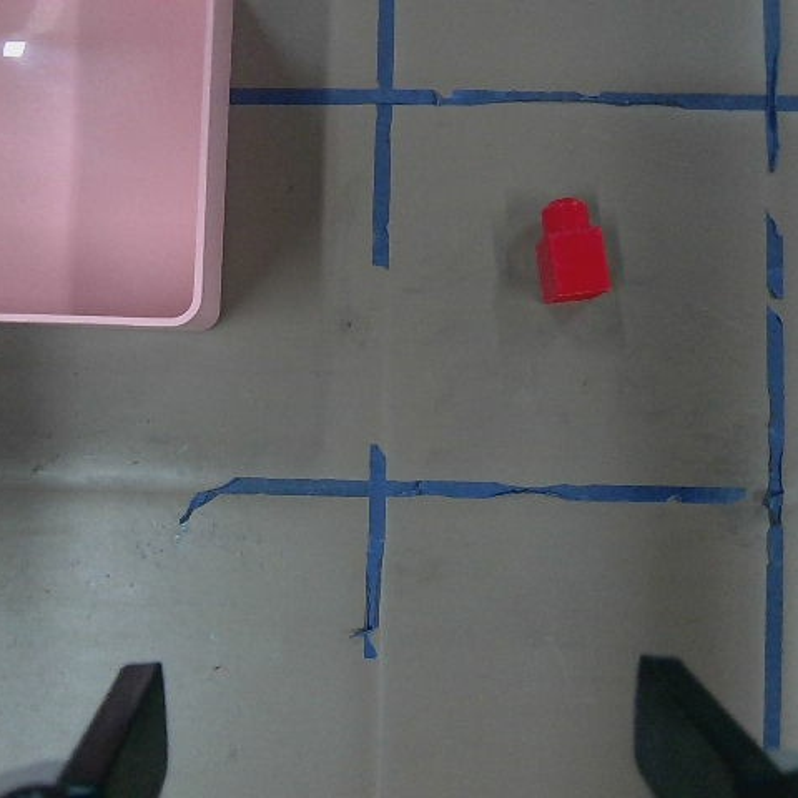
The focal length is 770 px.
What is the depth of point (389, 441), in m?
0.466
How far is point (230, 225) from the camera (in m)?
0.471
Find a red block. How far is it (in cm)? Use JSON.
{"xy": [569, 253], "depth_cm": 43.6}
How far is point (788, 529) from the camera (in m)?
0.461
